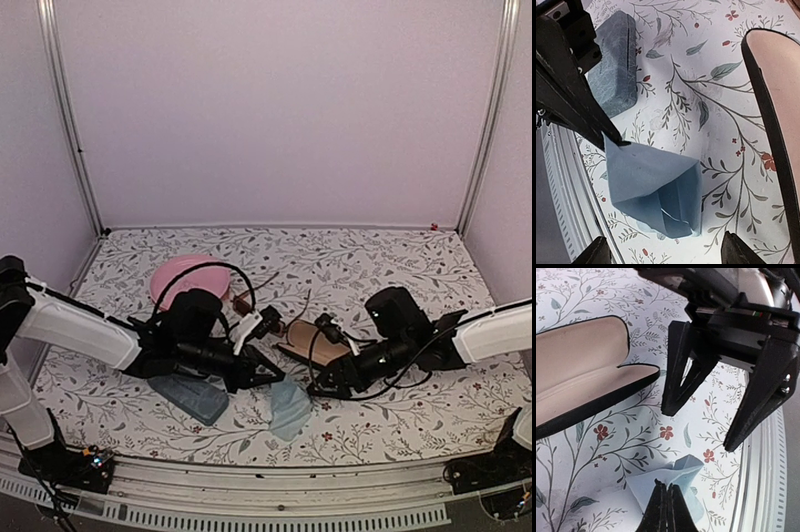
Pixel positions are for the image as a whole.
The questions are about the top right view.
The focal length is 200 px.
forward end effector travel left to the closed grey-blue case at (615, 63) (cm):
17.5
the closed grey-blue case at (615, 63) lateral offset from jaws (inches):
2.2 left
